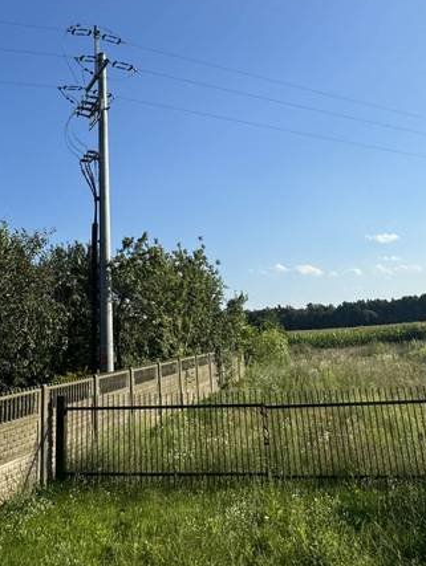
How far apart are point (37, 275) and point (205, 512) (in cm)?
1018

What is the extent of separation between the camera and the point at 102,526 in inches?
337

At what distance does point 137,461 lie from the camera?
1125 centimetres

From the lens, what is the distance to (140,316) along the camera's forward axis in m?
22.3

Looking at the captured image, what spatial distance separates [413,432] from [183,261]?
55.4 feet

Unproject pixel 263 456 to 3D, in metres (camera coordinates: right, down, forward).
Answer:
(0.82, 2.83, 10.82)

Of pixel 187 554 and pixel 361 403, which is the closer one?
pixel 187 554

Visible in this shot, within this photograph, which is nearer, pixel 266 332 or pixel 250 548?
pixel 250 548

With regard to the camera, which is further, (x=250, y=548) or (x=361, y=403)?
(x=361, y=403)

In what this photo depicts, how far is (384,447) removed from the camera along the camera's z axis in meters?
10.3

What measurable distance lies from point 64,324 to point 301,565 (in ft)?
45.4

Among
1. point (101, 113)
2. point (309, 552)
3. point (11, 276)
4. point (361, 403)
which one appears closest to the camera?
point (309, 552)

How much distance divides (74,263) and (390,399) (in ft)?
53.6

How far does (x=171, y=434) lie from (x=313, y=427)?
269 cm

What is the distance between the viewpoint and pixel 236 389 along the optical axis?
927 inches

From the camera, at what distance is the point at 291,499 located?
9351 mm

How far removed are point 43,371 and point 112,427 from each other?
618 cm

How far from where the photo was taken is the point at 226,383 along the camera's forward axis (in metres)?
25.6

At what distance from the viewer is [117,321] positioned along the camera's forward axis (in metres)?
22.2

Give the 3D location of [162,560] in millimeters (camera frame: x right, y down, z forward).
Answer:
(-596, 3021, 7337)

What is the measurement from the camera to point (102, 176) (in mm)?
18833

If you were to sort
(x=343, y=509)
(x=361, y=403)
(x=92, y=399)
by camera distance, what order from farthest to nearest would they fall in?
(x=92, y=399) > (x=361, y=403) > (x=343, y=509)

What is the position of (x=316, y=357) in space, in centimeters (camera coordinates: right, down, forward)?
(620, 418, 3794)
